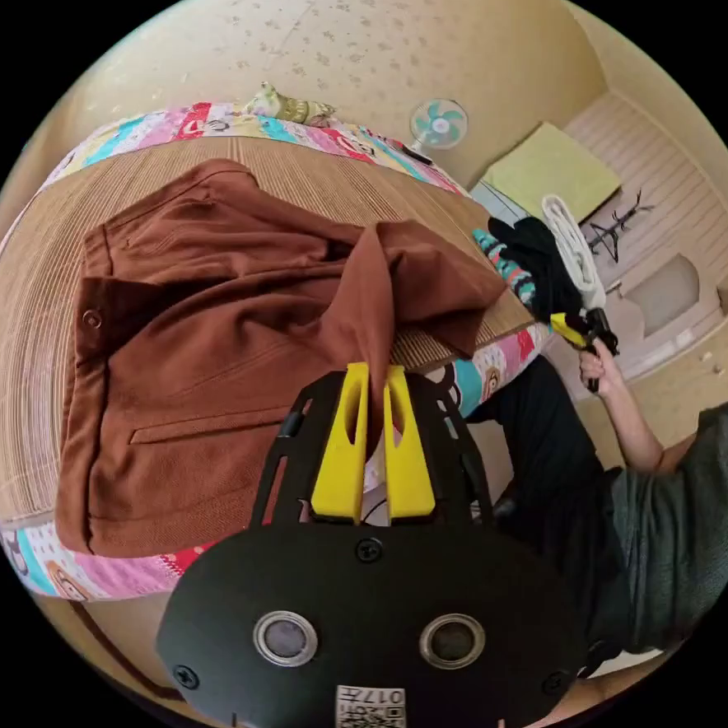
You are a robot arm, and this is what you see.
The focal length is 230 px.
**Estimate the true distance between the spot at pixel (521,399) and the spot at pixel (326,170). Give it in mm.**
941 mm

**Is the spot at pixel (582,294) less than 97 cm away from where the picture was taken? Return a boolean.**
true

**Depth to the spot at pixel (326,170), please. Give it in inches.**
22.9 in

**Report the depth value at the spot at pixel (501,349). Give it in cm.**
47.8 cm

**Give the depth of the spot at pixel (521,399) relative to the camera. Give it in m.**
0.610 m

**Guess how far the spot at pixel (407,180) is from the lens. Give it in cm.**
84.6 cm

